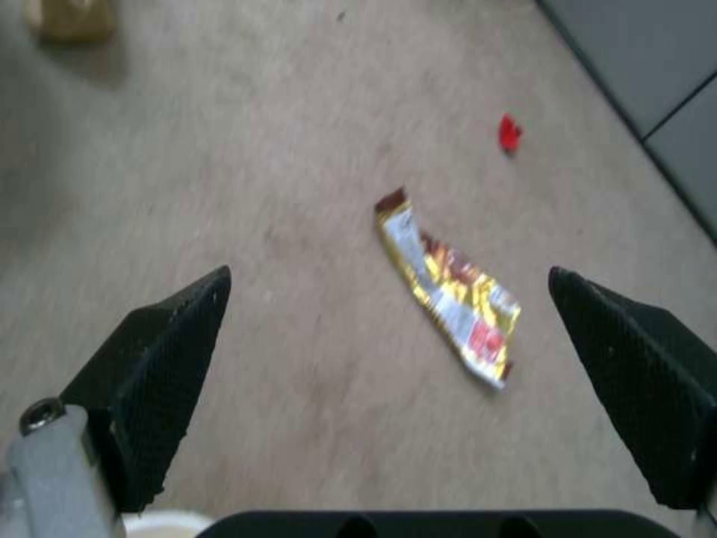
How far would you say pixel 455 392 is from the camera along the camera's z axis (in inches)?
15.27

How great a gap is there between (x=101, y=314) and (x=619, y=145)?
1050mm

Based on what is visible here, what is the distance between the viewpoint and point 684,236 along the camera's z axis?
2.747 ft

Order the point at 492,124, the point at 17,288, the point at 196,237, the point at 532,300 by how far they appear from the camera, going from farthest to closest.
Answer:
1. the point at 492,124
2. the point at 532,300
3. the point at 196,237
4. the point at 17,288

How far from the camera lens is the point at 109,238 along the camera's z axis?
0.295 meters

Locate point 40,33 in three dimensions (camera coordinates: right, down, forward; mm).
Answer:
(-294, -162, 330)

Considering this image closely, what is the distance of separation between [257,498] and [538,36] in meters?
1.007

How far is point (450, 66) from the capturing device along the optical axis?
2.161 ft

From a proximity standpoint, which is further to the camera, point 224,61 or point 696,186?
point 696,186

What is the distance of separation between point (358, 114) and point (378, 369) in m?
0.270

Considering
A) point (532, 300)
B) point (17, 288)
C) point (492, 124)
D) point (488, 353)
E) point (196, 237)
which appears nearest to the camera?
point (17, 288)

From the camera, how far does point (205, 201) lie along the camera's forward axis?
344 millimetres

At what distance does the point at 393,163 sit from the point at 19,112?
381mm

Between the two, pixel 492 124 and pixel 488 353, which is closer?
pixel 488 353

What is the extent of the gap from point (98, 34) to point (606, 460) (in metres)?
0.683

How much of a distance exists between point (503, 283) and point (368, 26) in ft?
1.221

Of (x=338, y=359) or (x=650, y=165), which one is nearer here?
(x=338, y=359)

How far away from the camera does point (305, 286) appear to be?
357 mm

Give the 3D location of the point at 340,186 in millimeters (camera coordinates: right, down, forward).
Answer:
(-22, -72, 430)

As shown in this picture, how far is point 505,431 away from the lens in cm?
39.9

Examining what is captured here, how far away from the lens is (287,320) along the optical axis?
0.335 m

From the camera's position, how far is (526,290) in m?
0.511

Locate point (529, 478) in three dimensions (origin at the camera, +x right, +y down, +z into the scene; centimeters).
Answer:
(18.5, 17.2, 39.0)
